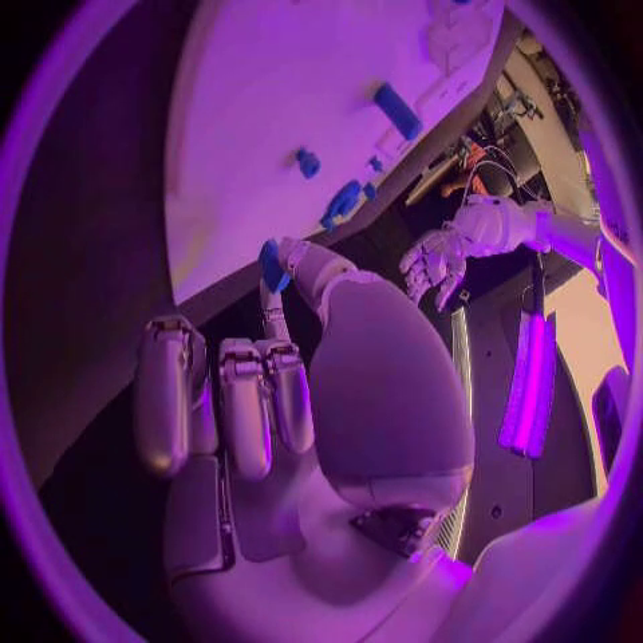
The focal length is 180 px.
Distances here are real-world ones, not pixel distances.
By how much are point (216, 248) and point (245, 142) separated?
0.295 feet

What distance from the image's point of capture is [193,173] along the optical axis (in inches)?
2.45

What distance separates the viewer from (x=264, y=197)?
5.05 inches

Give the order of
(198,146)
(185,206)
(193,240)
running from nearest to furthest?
(198,146)
(185,206)
(193,240)

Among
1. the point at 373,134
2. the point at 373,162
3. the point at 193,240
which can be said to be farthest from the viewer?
the point at 373,162

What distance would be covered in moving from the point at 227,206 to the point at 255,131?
51mm

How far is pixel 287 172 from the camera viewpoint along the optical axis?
0.379 ft

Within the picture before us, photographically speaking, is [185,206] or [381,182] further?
[381,182]

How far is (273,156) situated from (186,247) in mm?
79

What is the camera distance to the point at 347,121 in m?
0.100

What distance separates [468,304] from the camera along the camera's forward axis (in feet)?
8.367

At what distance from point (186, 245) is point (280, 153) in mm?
82

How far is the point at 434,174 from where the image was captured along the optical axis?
1.152m

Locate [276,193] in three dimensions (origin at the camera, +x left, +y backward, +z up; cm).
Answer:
(3.3, -13.5, 8.5)

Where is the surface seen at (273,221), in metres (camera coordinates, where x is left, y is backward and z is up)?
(0.045, -0.179, 0.085)

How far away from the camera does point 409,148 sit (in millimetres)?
227

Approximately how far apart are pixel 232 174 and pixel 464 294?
12.172 ft

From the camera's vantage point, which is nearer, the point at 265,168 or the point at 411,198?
the point at 265,168

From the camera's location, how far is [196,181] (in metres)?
0.067

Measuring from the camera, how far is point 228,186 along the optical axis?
88 millimetres

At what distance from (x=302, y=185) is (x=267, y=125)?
3.49 inches

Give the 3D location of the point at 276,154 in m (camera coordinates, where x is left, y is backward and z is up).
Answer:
(0.024, -0.091, 0.081)

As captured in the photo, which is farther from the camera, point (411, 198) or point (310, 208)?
point (411, 198)
